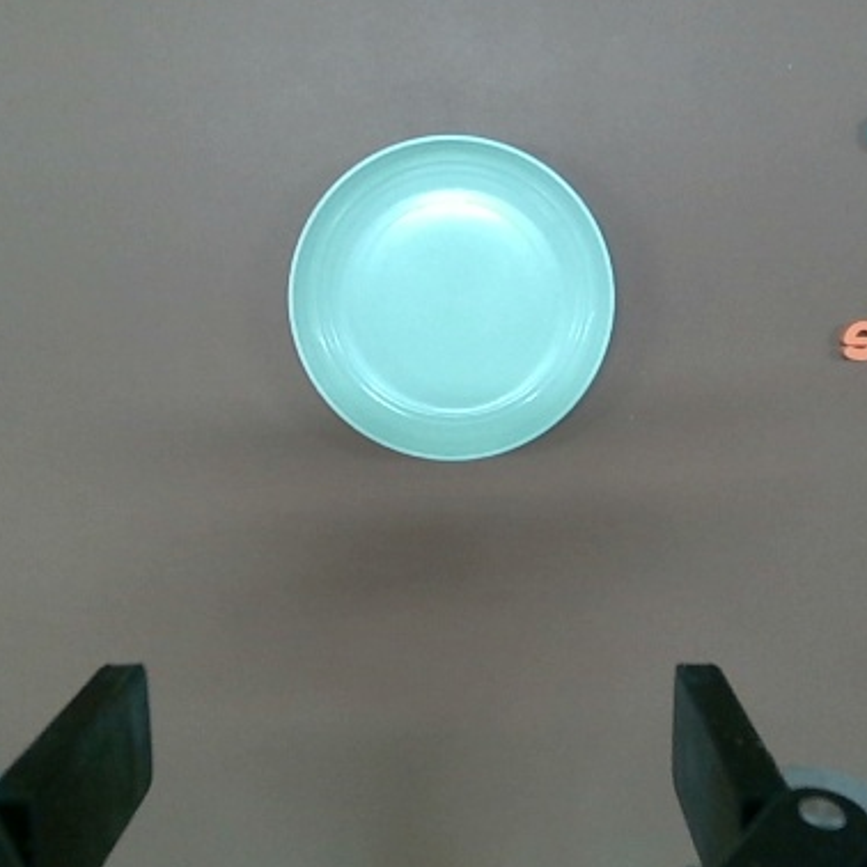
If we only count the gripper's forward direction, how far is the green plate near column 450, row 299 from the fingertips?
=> 39.9 centimeters.
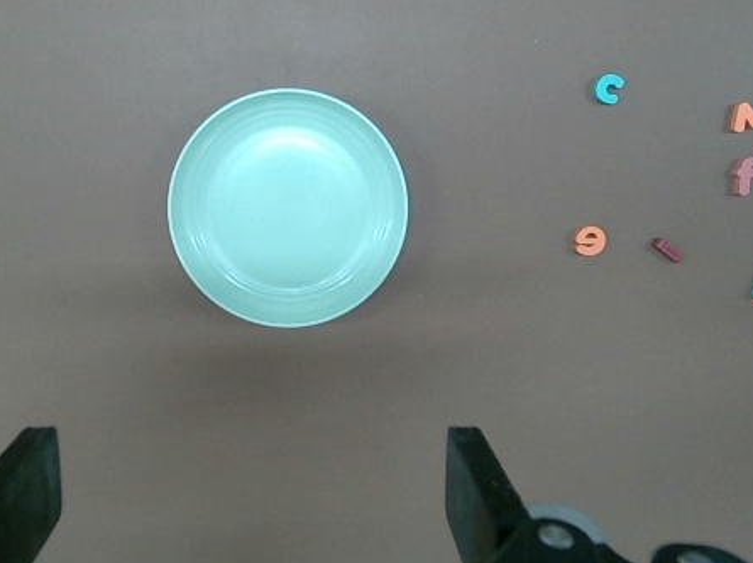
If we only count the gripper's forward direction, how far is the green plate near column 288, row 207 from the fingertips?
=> 39.6 centimeters.
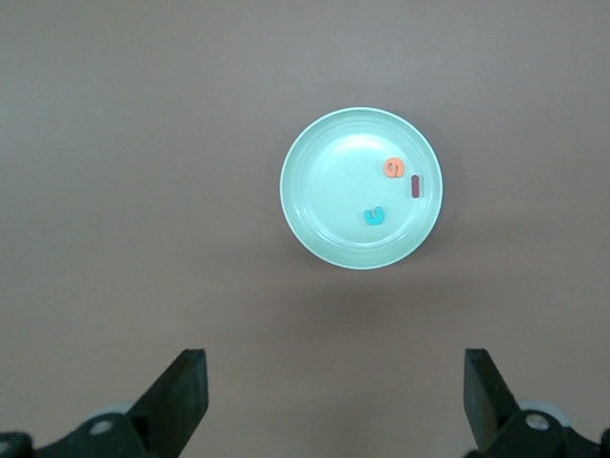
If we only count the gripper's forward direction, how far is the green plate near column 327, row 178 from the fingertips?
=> 38.9 centimeters.
